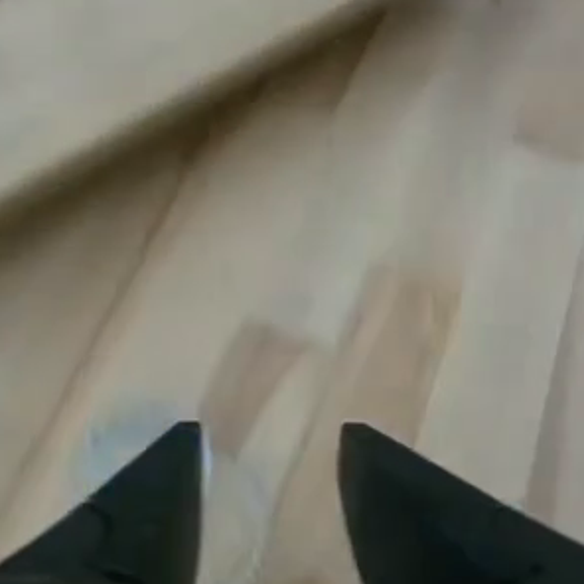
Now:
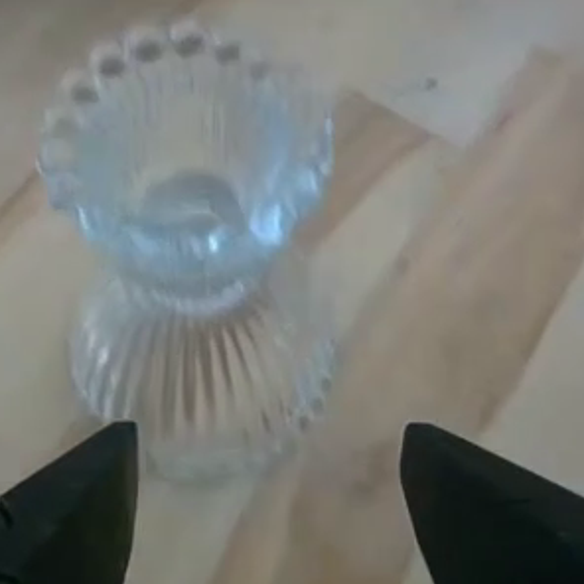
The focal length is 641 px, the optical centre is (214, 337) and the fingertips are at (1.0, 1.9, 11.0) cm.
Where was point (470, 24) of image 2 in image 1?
[323, 254]
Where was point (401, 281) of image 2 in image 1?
[304, 453]
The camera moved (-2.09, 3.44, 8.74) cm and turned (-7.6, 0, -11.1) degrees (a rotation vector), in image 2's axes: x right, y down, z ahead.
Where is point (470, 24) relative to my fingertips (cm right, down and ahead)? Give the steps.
Match in image 1: (323, 254)
Lens distortion: small
With the camera's turn undone = (323, 254) rotated by (7.6, 0, 11.1) degrees = (348, 189)
Parallax in y = 189 − 24 = 165 px
Pixels from centre = 189 − 337 = -148 px
Depth = (focal length × move down − pixels from centre × move ahead) / parallax = (641 × 3.44 − (-148) × 8.74) / 165 = (2205.04 − (-1293.52)) / 165 = 3498.56 / 165 = 21.2 cm
Right of the camera ≈ 8.6 cm
Down from the camera ≈ -10.5 cm
Offset = (right, down, depth) − fingertips = (8.6, -10.5, 21.2) − (1.0, 1.9, 11.0) = (7.6, -12.4, 10.2) cm
Between the fingers? no
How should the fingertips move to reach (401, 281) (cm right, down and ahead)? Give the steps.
Match in image 1: (304, 453)
Lens distortion: small
With the camera's turn undone = (304, 453) rotated by (7.6, 0, 11.1) degrees = (287, 382)
Parallax in x = 287 − 401 = -114 px
Pixels from centre = 287 − 214 = 73 px
Depth = (focal length × move right − pixels from centre × move ahead) / parallax = (641 × (-2.09) − 73 × 8.74) / (-114) = (-1339.69 − 638.02) / (-114) = -1977.71 / (-114) = 17.3 cm
Right of the camera = (x − centre x) × depth / focal length = (401 − 214) × 17.3 / 641 = 5.0 cm
Down from the camera = (y − centre y) × depth / focal length = (281 − 337) × 17.3 / 641 = -1.5 cm
Offset = (right, down, depth) − fingertips = (5.0, -1.5, 17.3) − (1.0, 1.9, 11.0) = (4.0, -3.4, 6.3) cm
Between the fingers? no
